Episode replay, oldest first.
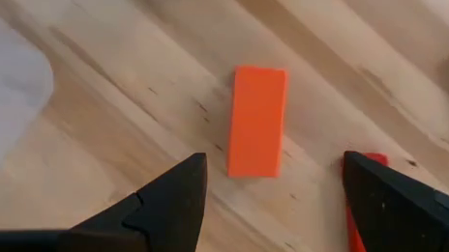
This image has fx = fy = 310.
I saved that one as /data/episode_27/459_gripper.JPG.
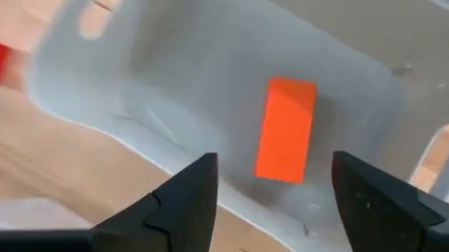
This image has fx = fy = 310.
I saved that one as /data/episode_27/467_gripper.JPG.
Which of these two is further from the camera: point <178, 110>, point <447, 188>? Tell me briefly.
Probably point <178, 110>.

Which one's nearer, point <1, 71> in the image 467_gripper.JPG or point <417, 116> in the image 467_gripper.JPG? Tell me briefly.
That's point <417, 116> in the image 467_gripper.JPG.

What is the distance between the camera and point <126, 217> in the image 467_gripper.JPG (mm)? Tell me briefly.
The depth is 66 millimeters.

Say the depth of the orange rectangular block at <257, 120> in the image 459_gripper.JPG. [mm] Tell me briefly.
Roughly 175 millimeters from the viewpoint.

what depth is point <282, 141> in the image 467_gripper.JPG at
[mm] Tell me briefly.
I'd estimate 187 millimeters.

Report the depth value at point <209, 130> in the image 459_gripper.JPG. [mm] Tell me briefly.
I'd say 201 millimeters.

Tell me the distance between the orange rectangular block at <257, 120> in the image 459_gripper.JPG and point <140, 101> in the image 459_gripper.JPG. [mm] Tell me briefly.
Estimated: 77 millimeters.

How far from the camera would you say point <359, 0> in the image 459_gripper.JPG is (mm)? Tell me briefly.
Point <359, 0> in the image 459_gripper.JPG sits about 186 millimeters away.

